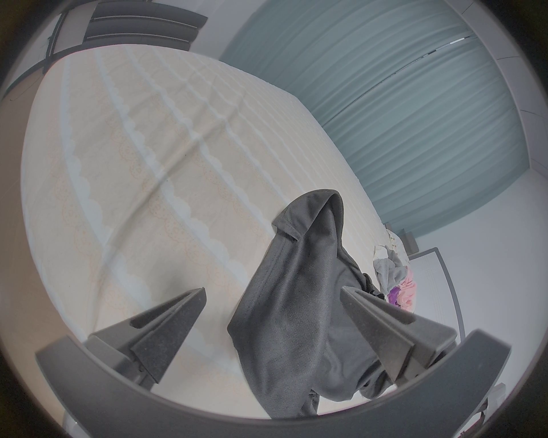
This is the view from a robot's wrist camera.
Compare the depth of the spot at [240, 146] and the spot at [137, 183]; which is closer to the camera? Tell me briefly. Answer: The spot at [137, 183] is the nearer one.
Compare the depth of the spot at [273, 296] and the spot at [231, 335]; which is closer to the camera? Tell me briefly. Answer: The spot at [231, 335] is the nearer one.
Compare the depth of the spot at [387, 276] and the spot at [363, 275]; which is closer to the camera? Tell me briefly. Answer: The spot at [363, 275] is the nearer one.
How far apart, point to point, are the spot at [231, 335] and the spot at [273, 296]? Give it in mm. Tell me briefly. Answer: Around 65 millimetres, point to point.
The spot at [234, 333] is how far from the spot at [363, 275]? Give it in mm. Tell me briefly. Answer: Around 348 millimetres, point to point.
